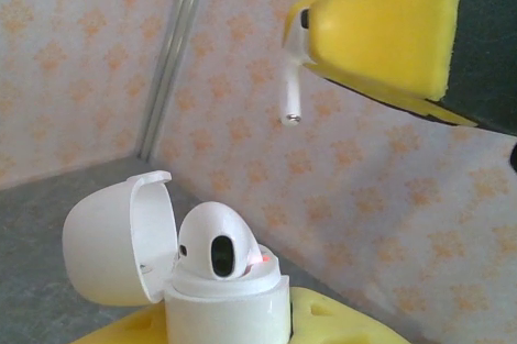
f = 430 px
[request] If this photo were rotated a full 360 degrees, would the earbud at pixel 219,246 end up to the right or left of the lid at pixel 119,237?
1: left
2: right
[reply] 2: right
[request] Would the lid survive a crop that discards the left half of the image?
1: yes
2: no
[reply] 2: no
